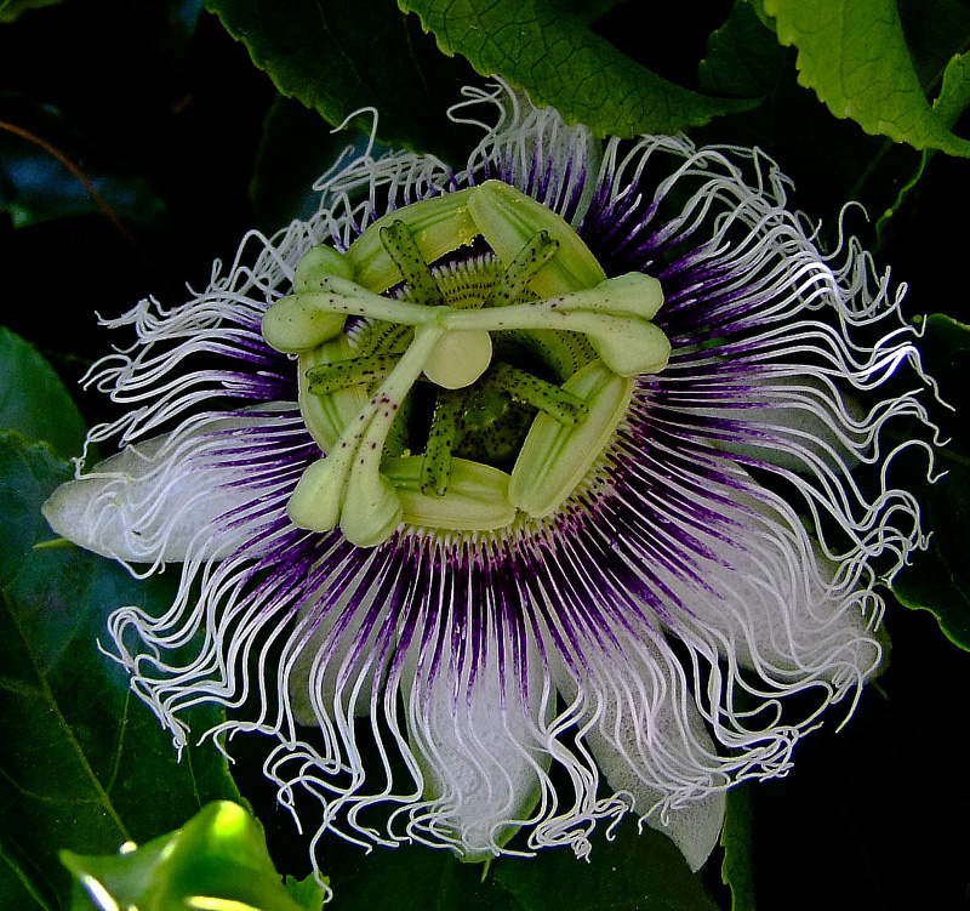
1. the flower center how wide
Tell me briefly.
3.1 cm, roughly.
2. How much jaw opening does the flower corona ring require? Tell me briefly.
Just about 6.7 cm.
3. What distance separates the white petal at <166, 495> from the flower center at <460, 366>? Tell me briefly.
Just about 2.8 cm.
4. I'd like to know the width of the white petal at <166, 495>. Tell me briefly.
About 1.0 cm across.
